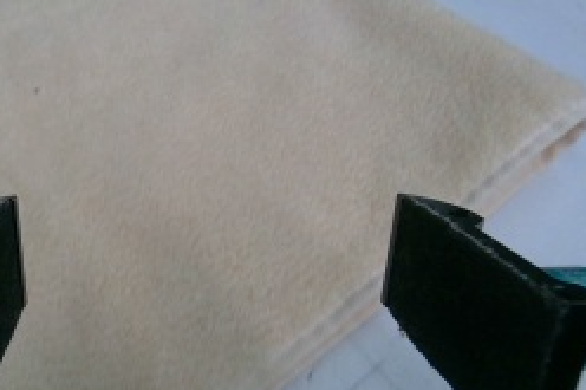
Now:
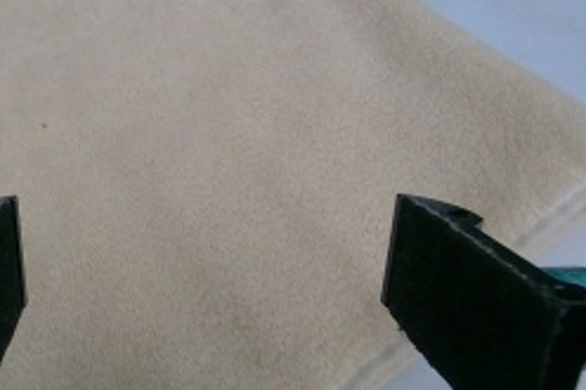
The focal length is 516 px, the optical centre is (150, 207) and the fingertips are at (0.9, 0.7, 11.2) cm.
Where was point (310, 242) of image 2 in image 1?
[295, 190]
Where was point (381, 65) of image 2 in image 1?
[355, 31]
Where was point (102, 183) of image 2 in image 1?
[94, 141]
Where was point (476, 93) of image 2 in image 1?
[443, 54]
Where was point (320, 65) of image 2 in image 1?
[297, 32]
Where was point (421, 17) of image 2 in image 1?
out of view
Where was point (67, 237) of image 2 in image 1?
[63, 190]
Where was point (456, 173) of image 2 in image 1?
[427, 125]
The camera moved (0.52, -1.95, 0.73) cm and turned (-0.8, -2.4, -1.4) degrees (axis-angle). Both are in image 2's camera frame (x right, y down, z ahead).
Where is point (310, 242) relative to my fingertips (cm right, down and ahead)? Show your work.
Match in image 1: (295, 190)
Lens distortion: small
Corrected for the turn = (295, 190) rotated by (0.8, 2.4, 1.4) degrees = (319, 186)
Parallax in y = 186 - 242 = -56 px
Pixels from centre = 186 - 207 = -21 px
Depth = (focal length * move down - pixels from centre * move ahead) / parallax = (516 * (-1.95) - (-21) * 0.73) / (-56) = (-1006.2 - (-15.33)) / (-56) = -990.87 / (-56) = 17.7 cm
Right of the camera = (x - centre x) * depth / focal length = (310 - 150) * 17.7 / 516 = 5.5 cm
Down from the camera = (y - centre y) * depth / focal length = (242 - 207) * 17.7 / 516 = 1.2 cm
Offset = (right, down, depth) - fingertips = (5.5, 1.2, 17.7) - (0.9, 0.7, 11.2) = (4.6, 0.5, 6.5) cm
Is that point where the fingertips would close? no
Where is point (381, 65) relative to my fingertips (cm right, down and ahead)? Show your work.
Match in image 1: (355, 31)
Lens distortion: small
Corrected for the turn = (355, 31) rotated by (0.8, 2.4, 1.4) degrees = (386, 25)
Parallax in y = 25 - 65 = -40 px
Pixels from centre = 25 - 207 = -182 px
Depth = (focal length * move down - pixels from centre * move ahead) / parallax = (516 * (-1.95) - (-182) * 0.73) / (-40) = (-1006.2 - (-132.86)) / (-40) = -873.34 / (-40) = 21.8 cm
Right of the camera = (x - centre x) * depth / focal length = (381 - 150) * 21.8 / 516 = 9.8 cm
Down from the camera = (y - centre y) * depth / focal length = (65 - 207) * 21.8 / 516 = -6.0 cm
Offset = (right, down, depth) - fingertips = (9.8, -6.0, 21.8) - (0.9, 0.7, 11.2) = (8.9, -6.7, 10.6) cm
Is that point where the fingertips would close? no
